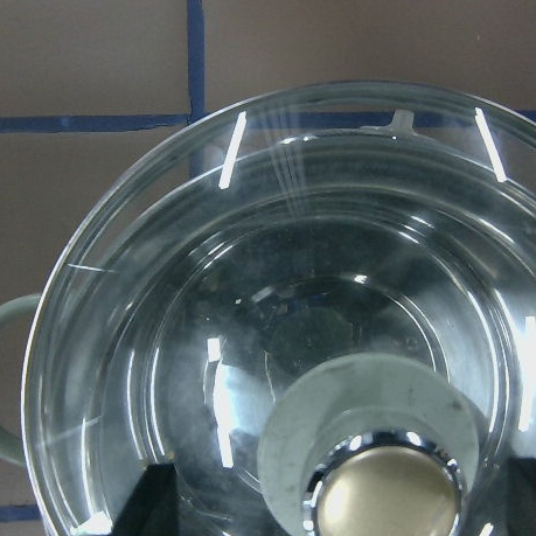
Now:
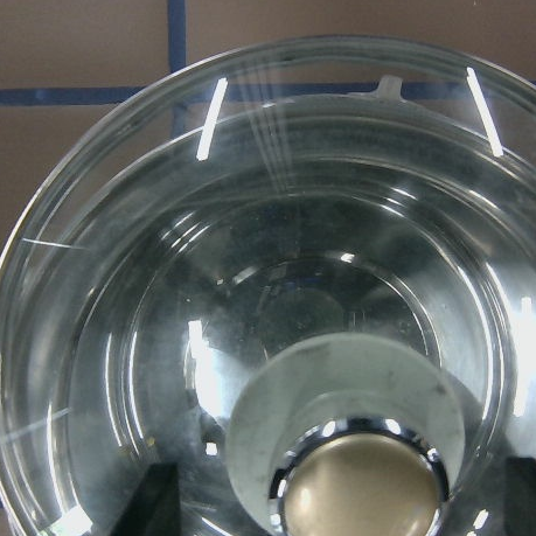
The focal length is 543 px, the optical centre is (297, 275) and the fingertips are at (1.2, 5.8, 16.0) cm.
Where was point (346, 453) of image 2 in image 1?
[373, 464]
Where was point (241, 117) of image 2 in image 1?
[262, 153]
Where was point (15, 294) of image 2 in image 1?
[57, 315]
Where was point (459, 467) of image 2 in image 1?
[473, 478]
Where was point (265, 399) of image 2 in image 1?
[295, 415]
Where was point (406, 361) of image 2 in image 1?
[425, 379]
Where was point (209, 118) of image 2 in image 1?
[236, 154]
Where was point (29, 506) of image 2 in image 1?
[61, 507]
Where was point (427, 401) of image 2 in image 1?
[445, 416]
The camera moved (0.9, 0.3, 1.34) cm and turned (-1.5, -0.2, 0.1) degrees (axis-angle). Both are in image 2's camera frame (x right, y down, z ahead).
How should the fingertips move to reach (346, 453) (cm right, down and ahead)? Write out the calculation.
Match in image 1: (373, 464)
Lens distortion: small
Without the rotation = (373, 464) rotated by (1.5, 0.2, -0.1) degrees = (375, 448)
Parallax in x = 375 - 346 = 29 px
Pixels from centre = 375 - 297 = 78 px
Depth = (focal length × move right - pixels from centre × move ahead) / parallax = (543 × 0.9 - 78 × 1.34) / 29 = (488.7 - 104.52) / 29 = 384.18 / 29 = 13.2 cm
Right of the camera = (x - centre x) × depth / focal length = (346 - 297) × 13.2 / 543 = 1.2 cm
Down from the camera = (y - centre y) × depth / focal length = (453 - 275) × 13.2 / 543 = 4.3 cm
Offset = (right, down, depth) - fingertips = (1.2, 4.3, 13.2) - (1.2, 5.8, 16.0) = (0.0, -1.5, -2.8) cm
Between the fingers? maybe
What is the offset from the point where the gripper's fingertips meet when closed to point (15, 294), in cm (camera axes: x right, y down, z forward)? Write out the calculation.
Match in image 1: (57, 315)
Lens distortion: small
Without the rotation = (57, 315) rotated by (1.5, 0.2, -0.1) degrees = (60, 301)
Parallax in x = 60 - 15 = 45 px
Pixels from centre = 60 - 297 = -237 px
Depth = (focal length × move right - pixels from centre × move ahead) / parallax = (543 × 0.9 - (-237) × 1.34) / 45 = (488.7 - (-317.58)) / 45 = 806.28 / 45 = 17.9 cm
Right of the camera = (x - centre x) × depth / focal length = (15 - 297) × 17.9 / 543 = -9.3 cm
Down from the camera = (y - centre y) × depth / focal length = (294 - 275) × 17.9 / 543 = 0.6 cm
Offset = (right, down, depth) - fingertips = (-9.3, 0.6, 17.9) - (1.2, 5.8, 16.0) = (-10.5, -5.2, 1.9) cm
Between the fingers? no
